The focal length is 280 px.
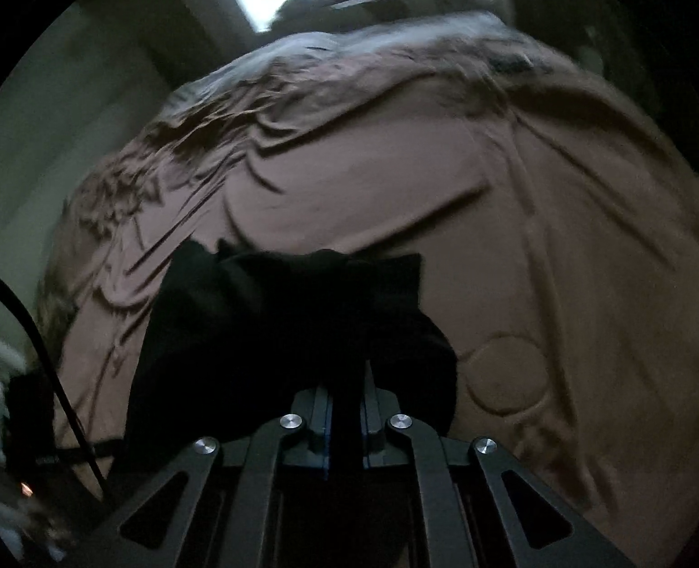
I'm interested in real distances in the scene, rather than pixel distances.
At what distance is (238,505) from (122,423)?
366mm

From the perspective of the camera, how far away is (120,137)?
98.9 cm

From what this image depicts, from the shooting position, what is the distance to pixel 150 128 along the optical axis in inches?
32.61

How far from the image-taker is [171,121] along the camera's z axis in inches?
31.45

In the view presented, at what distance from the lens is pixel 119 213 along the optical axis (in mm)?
633

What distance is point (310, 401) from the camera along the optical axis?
100 millimetres

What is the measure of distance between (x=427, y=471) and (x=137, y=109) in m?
1.850

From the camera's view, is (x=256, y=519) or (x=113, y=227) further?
(x=113, y=227)

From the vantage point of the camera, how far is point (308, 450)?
0.251 ft

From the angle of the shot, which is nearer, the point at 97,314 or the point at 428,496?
the point at 428,496

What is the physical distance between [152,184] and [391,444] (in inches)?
33.83

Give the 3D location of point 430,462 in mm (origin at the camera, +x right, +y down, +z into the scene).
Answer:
(22, 48, 65)

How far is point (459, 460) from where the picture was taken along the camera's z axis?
0.068m

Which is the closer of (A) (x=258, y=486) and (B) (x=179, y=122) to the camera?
(A) (x=258, y=486)

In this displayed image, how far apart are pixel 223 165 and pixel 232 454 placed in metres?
0.636

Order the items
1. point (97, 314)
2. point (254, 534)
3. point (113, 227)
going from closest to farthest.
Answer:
point (254, 534), point (97, 314), point (113, 227)

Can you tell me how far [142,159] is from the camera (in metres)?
0.728

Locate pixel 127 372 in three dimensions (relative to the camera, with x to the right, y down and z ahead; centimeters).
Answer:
(-31.5, 12.2, 30.7)

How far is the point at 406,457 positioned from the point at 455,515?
2.8 centimetres

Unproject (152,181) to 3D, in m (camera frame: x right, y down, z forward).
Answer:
(-0.555, -0.301, 0.647)

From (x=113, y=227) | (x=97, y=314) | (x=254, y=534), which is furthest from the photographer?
(x=113, y=227)

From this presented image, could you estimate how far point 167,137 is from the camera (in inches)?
30.44
